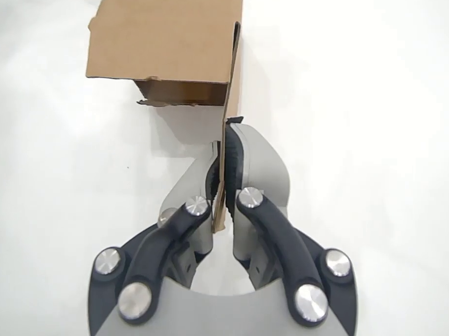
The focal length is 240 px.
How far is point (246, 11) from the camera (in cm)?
23.8
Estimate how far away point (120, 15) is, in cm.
12.1
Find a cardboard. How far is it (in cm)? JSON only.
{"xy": [169, 10], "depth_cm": 12.0}
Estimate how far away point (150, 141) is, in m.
0.203
